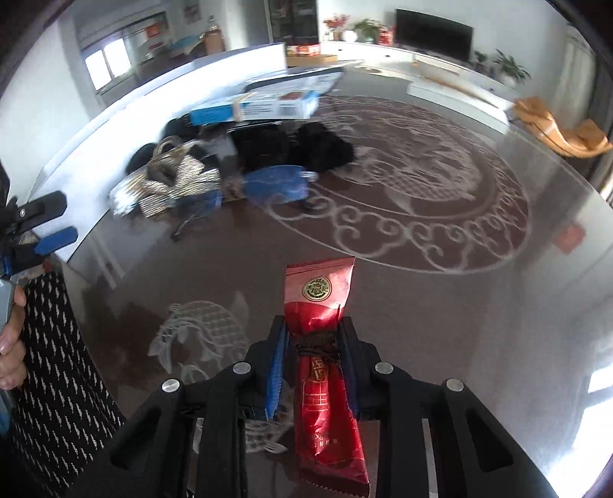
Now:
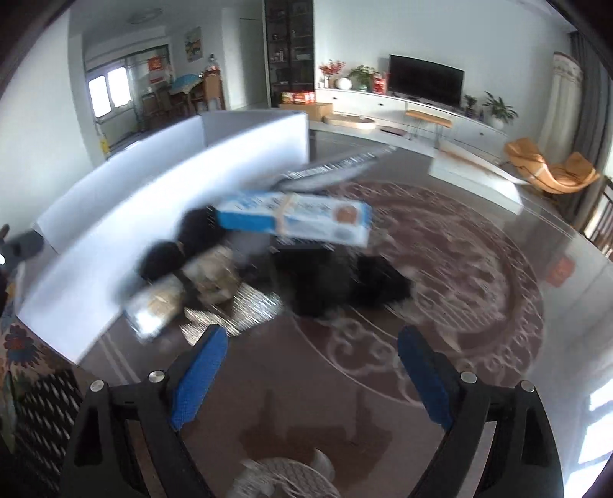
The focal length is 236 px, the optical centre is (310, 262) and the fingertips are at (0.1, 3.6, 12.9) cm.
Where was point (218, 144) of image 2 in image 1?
[201, 66]
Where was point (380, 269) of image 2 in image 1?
[317, 131]
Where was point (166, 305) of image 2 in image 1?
[137, 185]
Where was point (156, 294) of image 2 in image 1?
[132, 178]
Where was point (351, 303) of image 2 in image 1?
[293, 163]
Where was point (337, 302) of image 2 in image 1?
[279, 162]
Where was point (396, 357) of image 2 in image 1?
[334, 208]
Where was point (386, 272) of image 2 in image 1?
[322, 133]
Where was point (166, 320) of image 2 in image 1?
[136, 197]
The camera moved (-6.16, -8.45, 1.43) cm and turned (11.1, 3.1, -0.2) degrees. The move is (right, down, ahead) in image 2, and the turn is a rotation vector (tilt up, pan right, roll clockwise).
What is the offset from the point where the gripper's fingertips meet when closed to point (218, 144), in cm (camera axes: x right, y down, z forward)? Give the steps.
In image 1: (201, 66)
Lens distortion: too large to triangulate
Estimated depth: about 24.1 cm
Right of the camera: about -10.9 cm
Down from the camera: about -14.0 cm
Offset = (right, down, depth) - fingertips = (-10.9, -14.0, 24.1) - (0.1, 3.6, 12.9) = (-11.0, -17.6, 11.2) cm
Between the fingers? no
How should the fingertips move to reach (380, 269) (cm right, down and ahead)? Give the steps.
In image 1: (317, 131)
Lens distortion: too large to triangulate
Estimated depth: about 18.8 cm
Right of the camera: about 5.8 cm
Down from the camera: about 0.6 cm
Offset = (right, down, depth) - fingertips = (5.8, 0.6, 18.8) - (0.1, 3.6, 12.9) = (5.7, -3.0, 5.9) cm
Between the fingers? no
